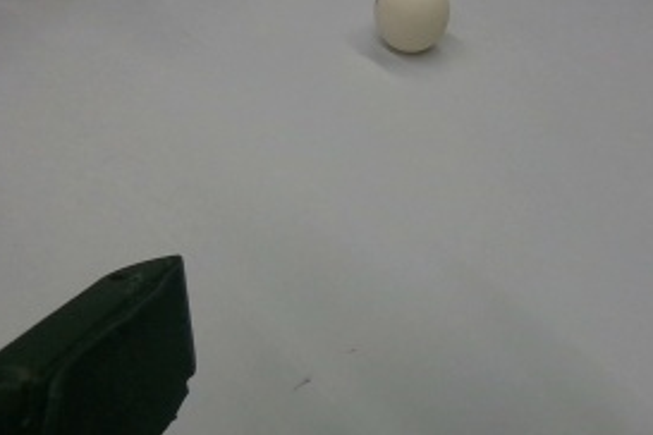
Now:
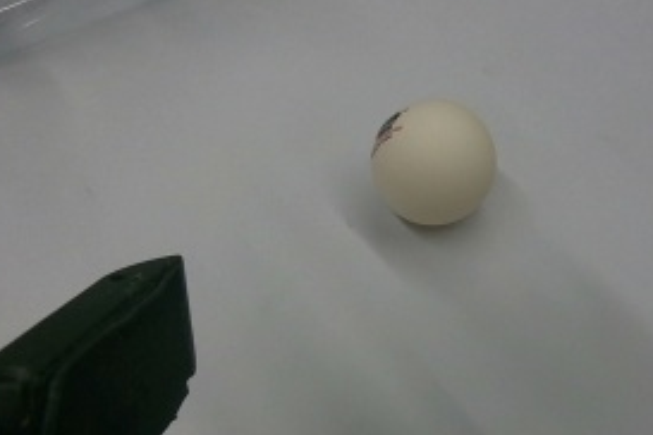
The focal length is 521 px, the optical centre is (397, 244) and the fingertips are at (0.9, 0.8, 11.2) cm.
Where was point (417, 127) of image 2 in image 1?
out of view
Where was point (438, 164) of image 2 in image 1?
[417, 2]
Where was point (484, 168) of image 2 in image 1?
[442, 12]
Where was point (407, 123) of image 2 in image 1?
out of view
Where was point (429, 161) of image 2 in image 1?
[410, 3]
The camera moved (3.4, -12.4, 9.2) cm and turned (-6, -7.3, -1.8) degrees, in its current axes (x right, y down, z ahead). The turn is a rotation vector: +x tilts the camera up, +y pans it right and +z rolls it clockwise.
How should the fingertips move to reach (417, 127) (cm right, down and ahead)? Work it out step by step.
In image 1: out of view, so can't triangulate
Estimated depth ≈ 15.1 cm
Right of the camera = (x - centre x) · depth / focal length = (417 - 397) · 15.1 / 521 = 0.6 cm
Down from the camera = (y - centre y) · depth / focal length = (127 - 244) · 15.1 / 521 = -3.4 cm
Offset = (right, down, depth) - fingertips = (0.6, -3.4, 15.1) - (0.9, 0.8, 11.2) = (-0.3, -4.2, 3.9) cm
Between the fingers? no
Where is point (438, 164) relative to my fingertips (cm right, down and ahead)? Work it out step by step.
In image 1: (417, 2)
Lens distortion: small
Corrected for the turn = (417, 2) rotated by (6, 7.3, 1.8) degrees = (496, -70)
Disparity in y = -70 - 164 = -234 px
Pixels from centre = -70 - 244 = -314 px
Depth = (focal length · move down - pixels from centre · move ahead) / disparity = (521 · (-12.4) - (-314) · 9.2) / (-234) = (-6460.4 - (-2888.8)) / (-234) = -3571.6 / (-234) = 15.3 cm
Right of the camera = (x - centre x) · depth / focal length = (438 - 397) · 15.3 / 521 = 1.2 cm
Down from the camera = (y - centre y) · depth / focal length = (164 - 244) · 15.3 / 521 = -2.3 cm
Offset = (right, down, depth) - fingertips = (1.2, -2.3, 15.3) - (0.9, 0.8, 11.2) = (0.3, -3.1, 4.1) cm
Between the fingers? no
